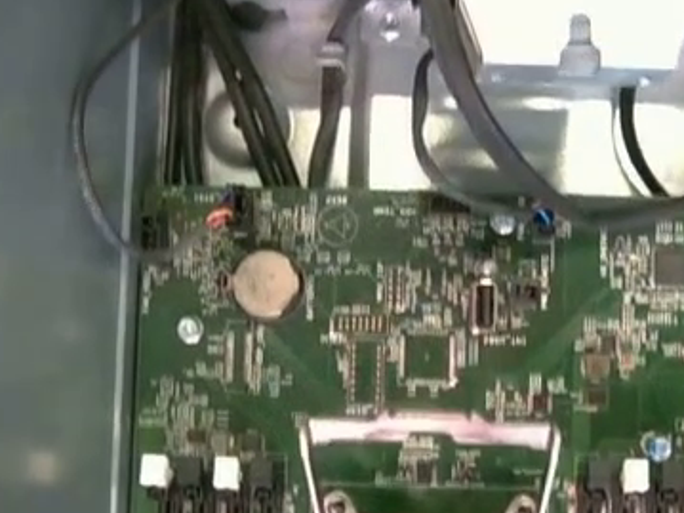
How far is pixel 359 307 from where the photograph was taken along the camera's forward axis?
0.23m

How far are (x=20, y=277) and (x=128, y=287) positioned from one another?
5.8 centimetres

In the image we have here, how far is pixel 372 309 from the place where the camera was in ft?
0.75

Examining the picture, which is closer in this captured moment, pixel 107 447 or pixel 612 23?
pixel 612 23

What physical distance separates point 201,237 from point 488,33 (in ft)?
0.39

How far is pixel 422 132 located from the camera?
9.34 inches

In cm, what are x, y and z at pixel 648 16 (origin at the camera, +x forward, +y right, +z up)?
(14.8, 6.1, 4.8)

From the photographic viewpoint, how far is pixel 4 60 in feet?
0.56

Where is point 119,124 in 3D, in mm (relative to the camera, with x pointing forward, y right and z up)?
(229, -64, 38)

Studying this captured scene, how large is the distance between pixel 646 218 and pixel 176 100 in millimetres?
155

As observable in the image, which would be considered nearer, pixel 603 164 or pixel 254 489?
pixel 254 489

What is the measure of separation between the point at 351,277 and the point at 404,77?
0.230 feet

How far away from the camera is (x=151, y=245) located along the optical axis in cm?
23.1

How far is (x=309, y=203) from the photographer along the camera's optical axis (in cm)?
23.6

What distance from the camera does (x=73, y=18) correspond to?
0.20 m

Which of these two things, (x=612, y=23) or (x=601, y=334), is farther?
(x=601, y=334)

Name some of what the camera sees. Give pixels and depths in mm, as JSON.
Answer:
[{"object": "coin battery", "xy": [269, 283], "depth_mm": 228}]

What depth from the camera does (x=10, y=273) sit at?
172mm
